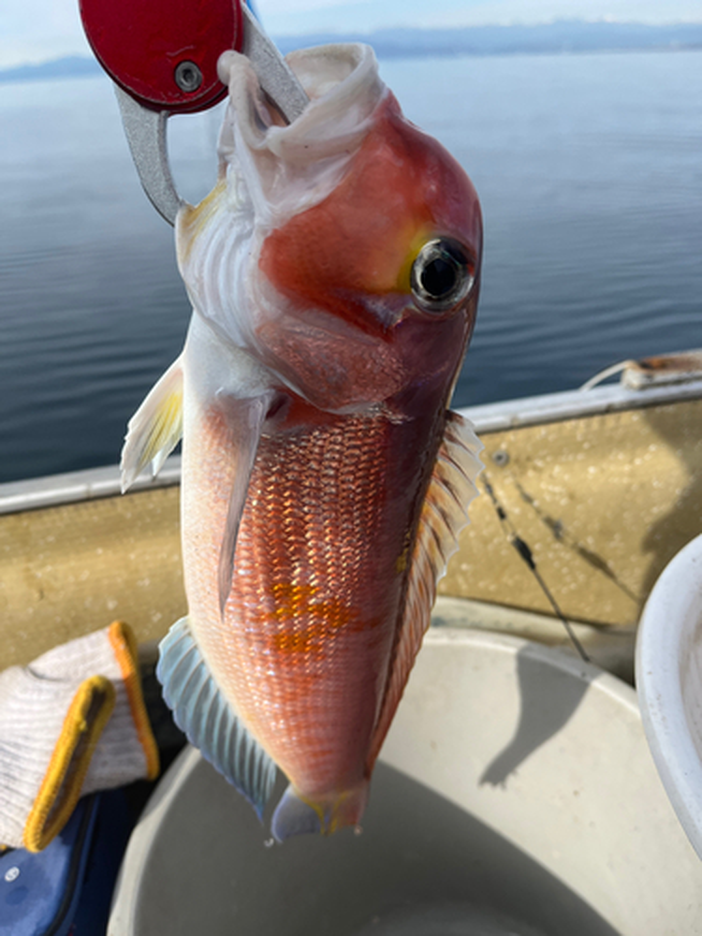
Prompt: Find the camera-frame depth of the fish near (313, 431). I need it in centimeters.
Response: 26

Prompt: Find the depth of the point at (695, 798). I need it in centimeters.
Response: 25

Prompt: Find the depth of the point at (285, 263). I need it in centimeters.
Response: 23

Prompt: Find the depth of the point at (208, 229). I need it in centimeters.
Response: 24

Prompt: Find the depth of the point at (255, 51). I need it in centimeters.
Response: 21

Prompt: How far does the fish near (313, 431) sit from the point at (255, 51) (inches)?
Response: 4

